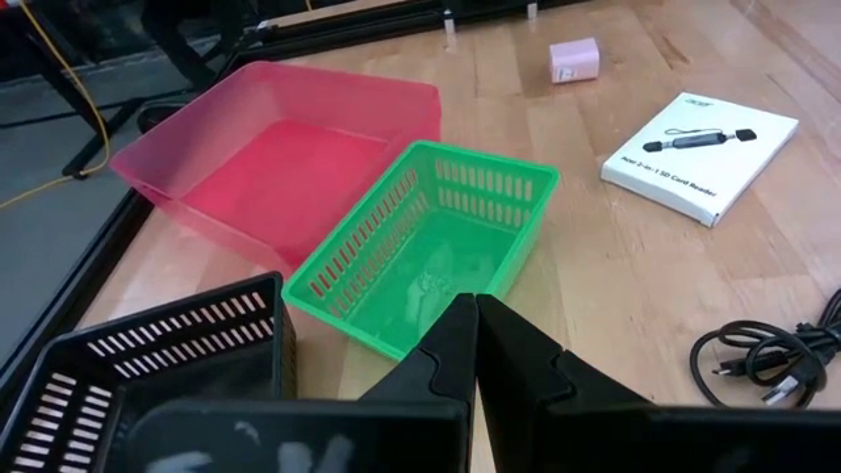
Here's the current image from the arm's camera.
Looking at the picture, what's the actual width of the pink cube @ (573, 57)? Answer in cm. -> About 4.4 cm.
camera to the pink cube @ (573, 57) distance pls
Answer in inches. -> About 16.2 in.
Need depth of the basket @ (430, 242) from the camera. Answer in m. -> About 0.323 m.
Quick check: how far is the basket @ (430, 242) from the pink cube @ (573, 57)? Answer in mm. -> About 244 mm.
